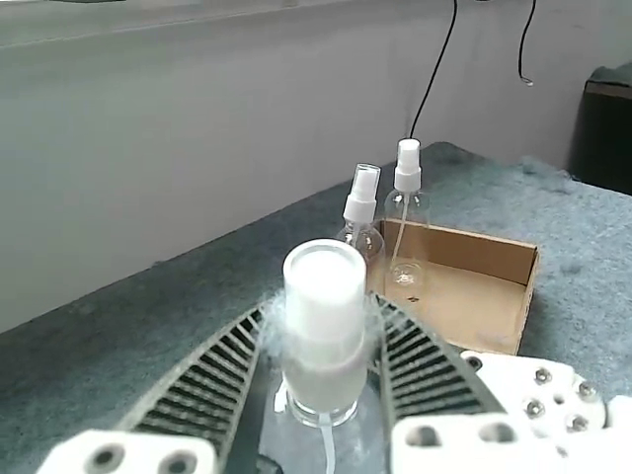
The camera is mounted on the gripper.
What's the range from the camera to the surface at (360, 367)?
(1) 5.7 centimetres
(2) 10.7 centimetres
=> (2) 10.7 centimetres
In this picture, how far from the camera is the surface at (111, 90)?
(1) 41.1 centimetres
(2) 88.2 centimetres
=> (1) 41.1 centimetres
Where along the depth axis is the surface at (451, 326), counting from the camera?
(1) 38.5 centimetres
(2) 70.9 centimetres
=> (1) 38.5 centimetres
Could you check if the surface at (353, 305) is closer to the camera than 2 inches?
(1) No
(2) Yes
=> (1) No
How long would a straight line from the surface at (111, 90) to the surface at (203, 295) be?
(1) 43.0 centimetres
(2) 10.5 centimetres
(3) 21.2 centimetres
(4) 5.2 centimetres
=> (3) 21.2 centimetres
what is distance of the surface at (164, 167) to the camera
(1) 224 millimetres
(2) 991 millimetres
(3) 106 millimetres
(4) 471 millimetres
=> (4) 471 millimetres
